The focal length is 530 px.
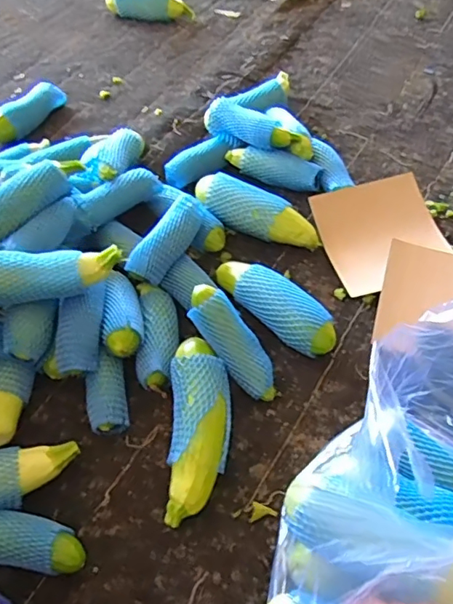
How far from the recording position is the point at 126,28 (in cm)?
153.5

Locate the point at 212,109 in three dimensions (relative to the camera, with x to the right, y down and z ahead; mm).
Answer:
(-30, -420, 1157)

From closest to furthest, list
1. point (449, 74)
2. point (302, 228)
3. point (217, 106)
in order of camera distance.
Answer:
point (302, 228), point (217, 106), point (449, 74)

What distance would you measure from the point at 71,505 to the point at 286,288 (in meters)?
0.459

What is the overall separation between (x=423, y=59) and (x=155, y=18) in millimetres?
754

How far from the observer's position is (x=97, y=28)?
1.542 meters

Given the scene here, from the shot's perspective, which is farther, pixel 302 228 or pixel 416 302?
pixel 302 228

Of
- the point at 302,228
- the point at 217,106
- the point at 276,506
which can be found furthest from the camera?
the point at 217,106

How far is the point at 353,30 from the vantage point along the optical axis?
57.24 inches

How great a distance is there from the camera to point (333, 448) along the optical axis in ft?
2.190

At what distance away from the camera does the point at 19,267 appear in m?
0.786

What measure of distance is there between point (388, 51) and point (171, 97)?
583 millimetres

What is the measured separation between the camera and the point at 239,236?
1009 mm

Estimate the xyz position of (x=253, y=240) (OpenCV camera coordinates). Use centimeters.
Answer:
(5.2, -11.7, 100.8)

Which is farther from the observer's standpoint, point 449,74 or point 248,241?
point 449,74

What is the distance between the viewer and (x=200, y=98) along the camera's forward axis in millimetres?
1296

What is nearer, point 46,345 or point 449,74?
point 46,345

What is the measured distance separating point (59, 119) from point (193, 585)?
3.547ft

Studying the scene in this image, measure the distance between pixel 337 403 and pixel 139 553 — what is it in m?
0.355

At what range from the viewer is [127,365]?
2.851 ft

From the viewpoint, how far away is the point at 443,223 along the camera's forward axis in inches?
39.06

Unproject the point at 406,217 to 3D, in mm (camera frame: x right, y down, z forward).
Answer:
(340, -160, 981)

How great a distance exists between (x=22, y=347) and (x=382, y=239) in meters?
0.635
